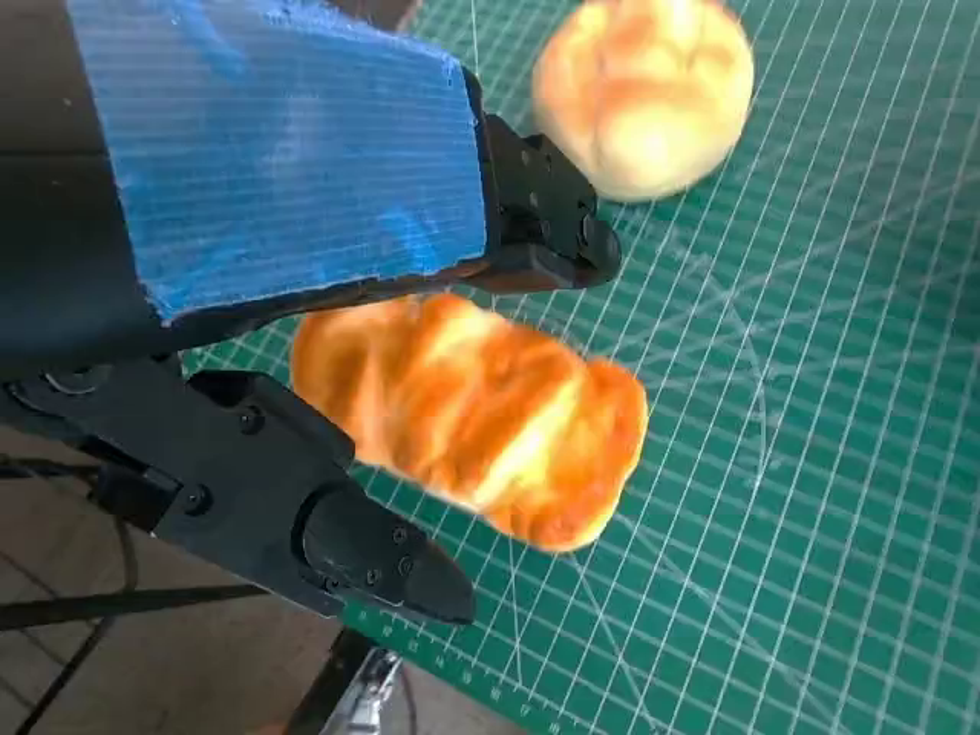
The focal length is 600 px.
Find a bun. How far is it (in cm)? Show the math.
Pixel: (643, 91)
Edge pixels: (533, 101), (751, 101)
Size in pixels = 751 − 533 = 218 px
Real size ≈ 7.6 cm
Distance from the camera = focal length × real size / size in pixels = 600 × 7.6 / 218 = 20.9 cm
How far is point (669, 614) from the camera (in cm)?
17.9
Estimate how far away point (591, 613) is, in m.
0.183
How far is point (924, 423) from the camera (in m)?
0.186
